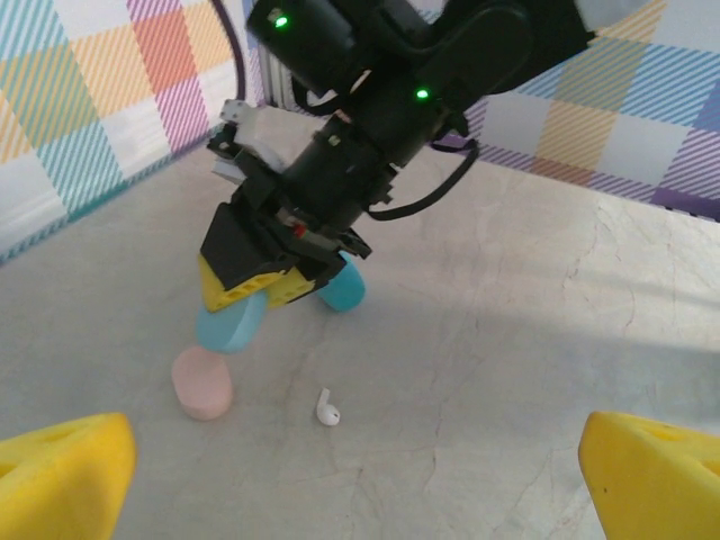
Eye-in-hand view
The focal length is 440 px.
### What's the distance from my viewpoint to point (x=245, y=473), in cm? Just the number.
30.9

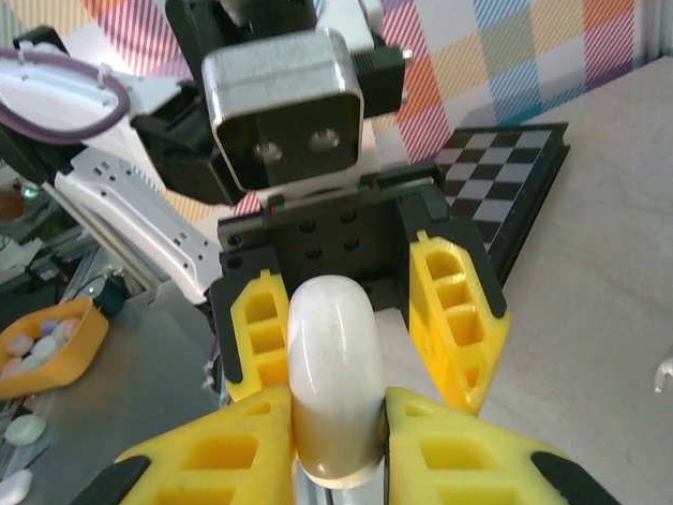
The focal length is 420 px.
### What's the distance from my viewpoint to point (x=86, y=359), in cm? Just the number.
72.3

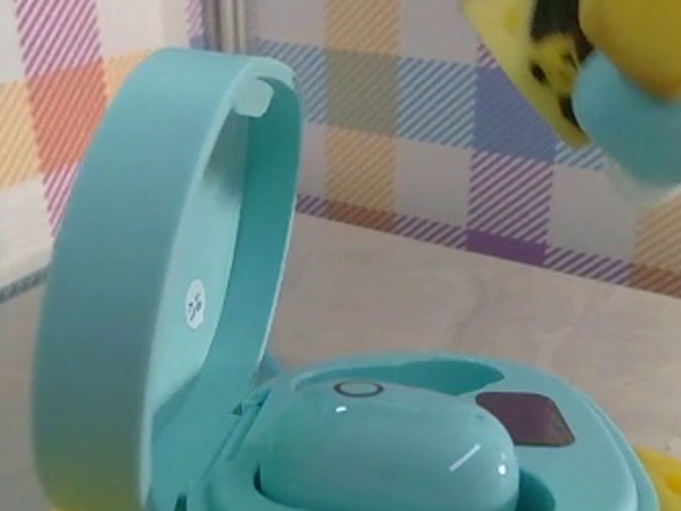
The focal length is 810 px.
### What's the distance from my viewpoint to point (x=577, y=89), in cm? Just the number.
9.9

